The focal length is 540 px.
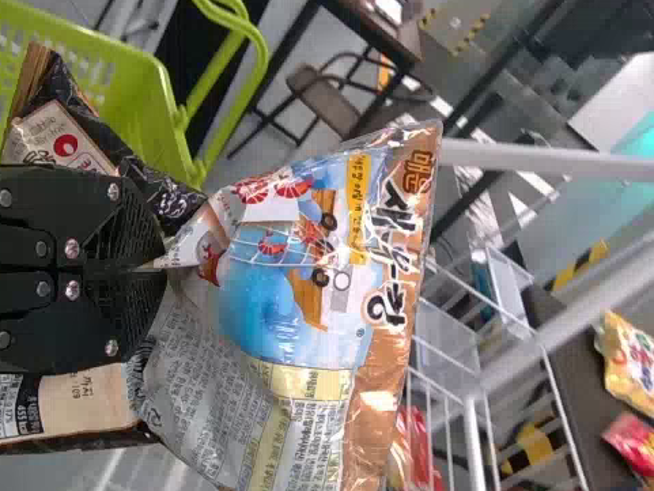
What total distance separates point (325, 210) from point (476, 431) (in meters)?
0.423

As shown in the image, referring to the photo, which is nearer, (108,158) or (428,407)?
(108,158)

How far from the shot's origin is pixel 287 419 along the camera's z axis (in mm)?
135

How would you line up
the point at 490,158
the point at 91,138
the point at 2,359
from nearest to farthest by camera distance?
the point at 2,359, the point at 91,138, the point at 490,158

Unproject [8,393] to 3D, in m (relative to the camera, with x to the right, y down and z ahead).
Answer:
(-0.089, 0.042, 0.150)

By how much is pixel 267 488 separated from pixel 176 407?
0.116 feet

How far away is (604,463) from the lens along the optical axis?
3.243ft

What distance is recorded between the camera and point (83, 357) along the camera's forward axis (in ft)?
0.440

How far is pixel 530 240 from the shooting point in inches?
102.41

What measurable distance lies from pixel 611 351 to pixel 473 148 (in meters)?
1.113

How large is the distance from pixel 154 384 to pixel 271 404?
0.134 ft

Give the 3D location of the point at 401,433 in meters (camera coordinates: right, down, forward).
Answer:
(0.065, 0.164, 0.458)

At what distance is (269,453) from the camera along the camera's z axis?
0.136 metres

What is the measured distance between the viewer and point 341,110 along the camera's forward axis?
2.201 meters

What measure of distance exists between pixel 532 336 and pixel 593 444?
696mm

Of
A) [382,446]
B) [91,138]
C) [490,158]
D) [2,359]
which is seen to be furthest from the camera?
[490,158]

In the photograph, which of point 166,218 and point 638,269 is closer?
point 166,218

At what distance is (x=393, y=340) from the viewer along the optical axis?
142 mm

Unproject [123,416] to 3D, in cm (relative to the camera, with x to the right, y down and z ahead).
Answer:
(-6.0, 5.0, 15.6)

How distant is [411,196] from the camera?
14.5 centimetres

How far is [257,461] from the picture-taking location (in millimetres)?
137

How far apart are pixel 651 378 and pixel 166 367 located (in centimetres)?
143.7

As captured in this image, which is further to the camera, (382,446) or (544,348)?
(544,348)
